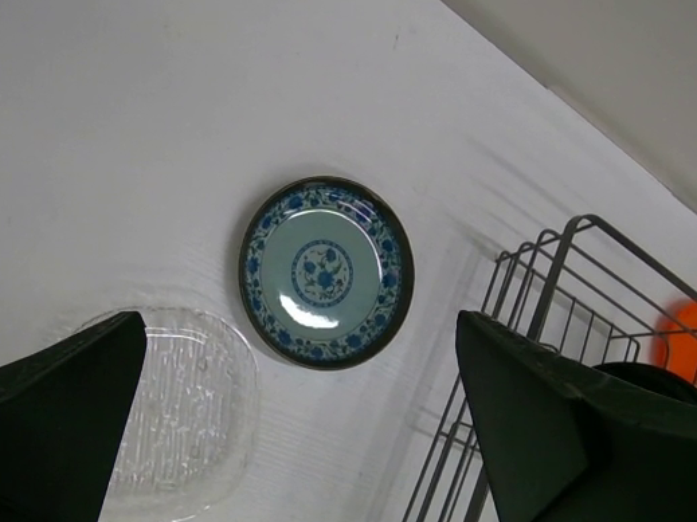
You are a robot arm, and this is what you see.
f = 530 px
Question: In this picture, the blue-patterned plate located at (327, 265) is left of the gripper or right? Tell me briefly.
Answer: Right, as far as I can tell.

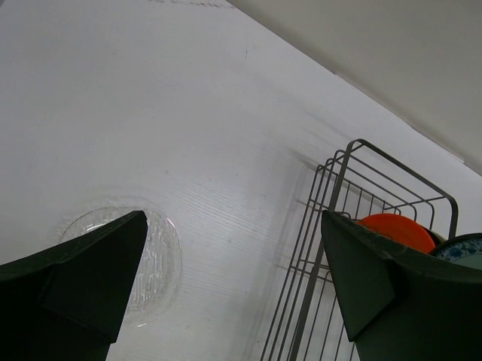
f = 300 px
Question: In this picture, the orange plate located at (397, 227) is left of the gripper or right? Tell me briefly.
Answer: Right, as far as I can tell.

